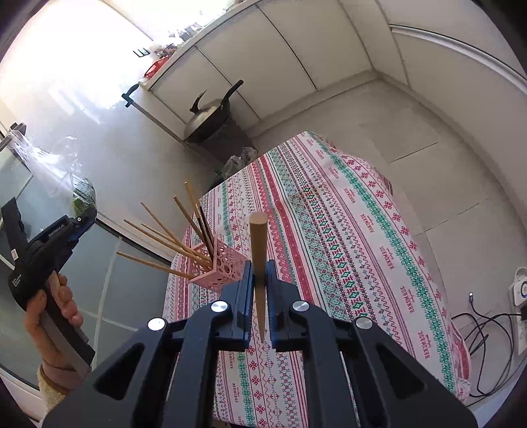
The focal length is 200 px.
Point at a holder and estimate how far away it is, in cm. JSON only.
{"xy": [227, 266], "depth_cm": 35.3}
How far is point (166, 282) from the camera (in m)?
0.609
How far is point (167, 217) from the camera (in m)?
0.837
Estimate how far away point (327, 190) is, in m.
0.395
